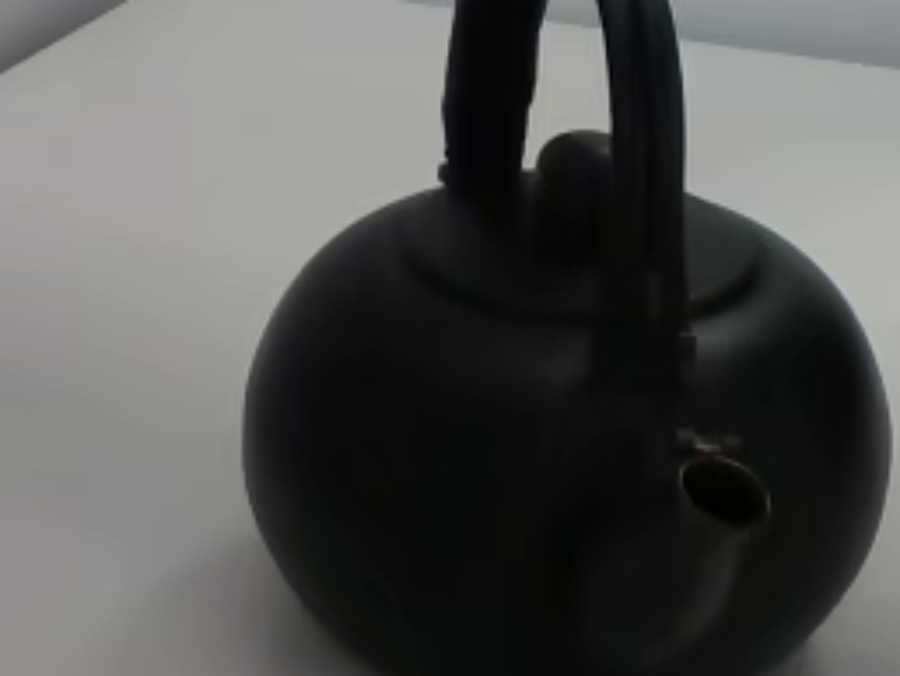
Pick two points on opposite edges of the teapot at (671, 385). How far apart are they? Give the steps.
Actual size ≈ 12.2 cm
Edges: (368, 218), (883, 503)
Size in pixels = √((883 - 368)² + (503 - 218)²) = 589 px
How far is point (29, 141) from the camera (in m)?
0.721
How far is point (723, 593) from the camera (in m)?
0.385
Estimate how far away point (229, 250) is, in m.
0.644
